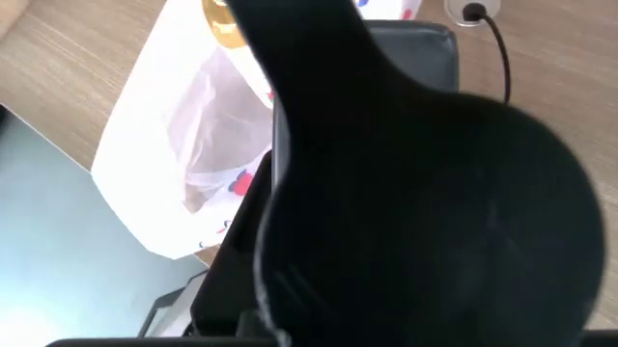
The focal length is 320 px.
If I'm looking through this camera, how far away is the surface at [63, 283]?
About 1.133 metres

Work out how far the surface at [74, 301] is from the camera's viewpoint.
About 1.113 metres

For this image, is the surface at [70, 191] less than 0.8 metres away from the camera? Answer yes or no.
No

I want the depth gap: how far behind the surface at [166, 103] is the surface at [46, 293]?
About 0.860 metres

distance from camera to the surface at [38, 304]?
About 1.130 metres

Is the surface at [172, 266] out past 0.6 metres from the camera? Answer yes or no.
Yes

